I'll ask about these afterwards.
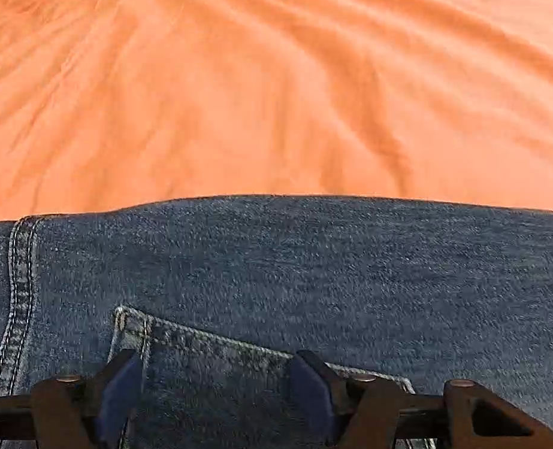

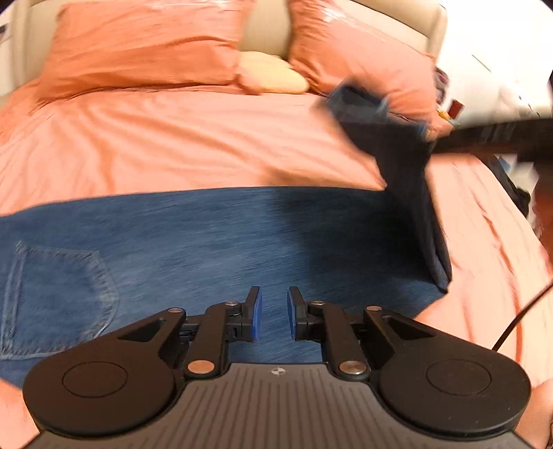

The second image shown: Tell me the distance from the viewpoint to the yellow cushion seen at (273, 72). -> 23.8 inches.
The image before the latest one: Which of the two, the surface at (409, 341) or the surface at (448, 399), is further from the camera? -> The surface at (409, 341).
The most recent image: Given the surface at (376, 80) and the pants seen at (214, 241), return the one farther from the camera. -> The surface at (376, 80).
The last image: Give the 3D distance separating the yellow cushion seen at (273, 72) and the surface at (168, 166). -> 18.0 inches.
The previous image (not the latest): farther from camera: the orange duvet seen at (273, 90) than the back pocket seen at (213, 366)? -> Yes.
